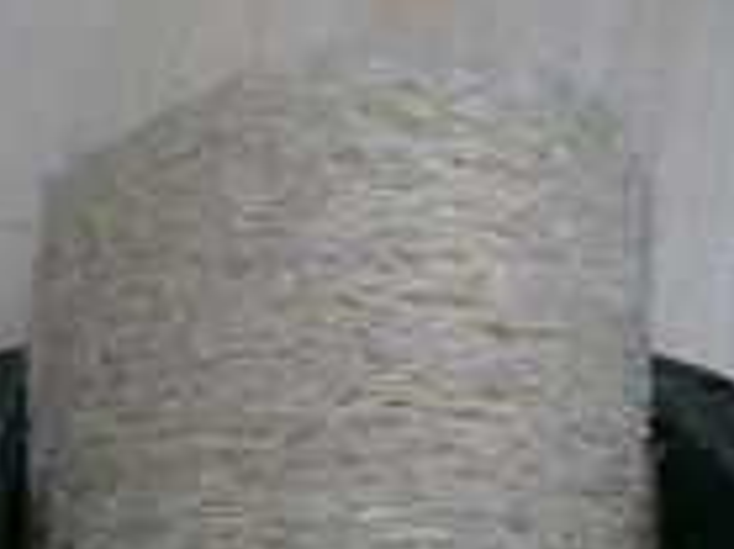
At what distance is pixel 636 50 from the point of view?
0.477ft

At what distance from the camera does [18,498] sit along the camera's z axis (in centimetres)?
8.0

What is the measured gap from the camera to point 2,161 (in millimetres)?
128

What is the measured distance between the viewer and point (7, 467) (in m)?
0.08

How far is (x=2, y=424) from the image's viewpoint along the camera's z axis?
0.08m

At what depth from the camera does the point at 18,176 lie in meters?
0.13

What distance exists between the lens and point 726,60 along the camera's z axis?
0.15m
